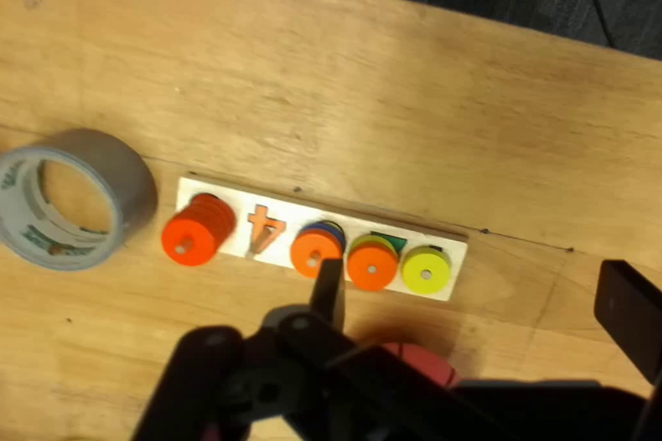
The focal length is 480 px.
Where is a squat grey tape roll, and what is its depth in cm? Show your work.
Location: (51, 242)
Endpoints: (47, 138), (93, 265)
Size in the image = sqrt((93 - 47)^2 + (265 - 138)^2) = 135 px
Physical size: about 8.9 cm
Distance from the camera = focal length * physical size / size in the image = 480 * 8.9 / 135 = 31.6 cm
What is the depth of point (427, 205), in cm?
35.5
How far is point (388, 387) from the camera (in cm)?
8.6
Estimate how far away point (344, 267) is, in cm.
35.5
